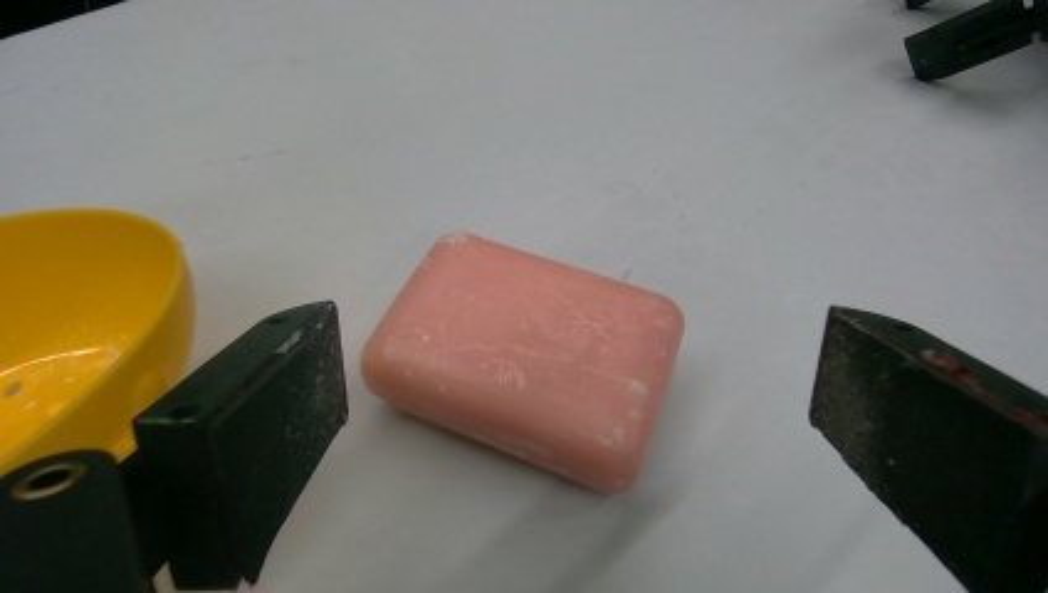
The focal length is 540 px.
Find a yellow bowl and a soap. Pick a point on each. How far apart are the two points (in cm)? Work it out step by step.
Yellow bowl: at (97, 285), depth ~ 13.5 cm
Soap: at (522, 347), depth ~ 13.5 cm
Difference across the image ~ 11.0 cm
Depth difference = 13.5 - 13.5 = 0.0 cm
Straight-line distance = sqrt(difference across the image**2 + depth difference**2) = sqrt(11.0**2 + 0.0**2) = 11.0 cm
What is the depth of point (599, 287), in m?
0.15
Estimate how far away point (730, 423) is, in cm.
15.2
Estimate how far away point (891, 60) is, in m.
0.26
